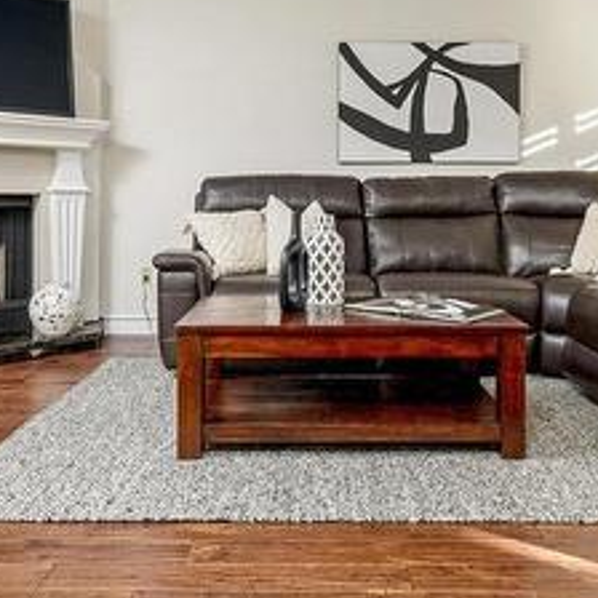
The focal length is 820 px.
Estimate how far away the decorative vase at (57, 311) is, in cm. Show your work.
Opposite edges: (54, 281), (54, 340)
Real span ≈ 32.3 cm
Span in the image = 340 − 281 = 59 px
Distance = focal length × real span ÷ span in the image = 820 × 32.3 ÷ 59 = 448.9 cm
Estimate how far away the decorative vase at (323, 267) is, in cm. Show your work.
Opposite edges: (328, 214), (331, 308)
Real span ≈ 34.3 cm
Span in the image = √((331 − 328)² + (308 − 214)²) = 94 px
Distance = focal length × real span ÷ span in the image = 820 × 34.3 ÷ 94 = 299.2 cm
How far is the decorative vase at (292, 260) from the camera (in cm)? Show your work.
Opposite edges: (294, 208), (291, 314)
Real span ≈ 38.2 cm
Span in the image = √((294 − 291)² + (314 − 208)²) = 106 px
Distance = focal length × real span ÷ span in the image = 820 × 38.2 ÷ 106 = 295.5 cm
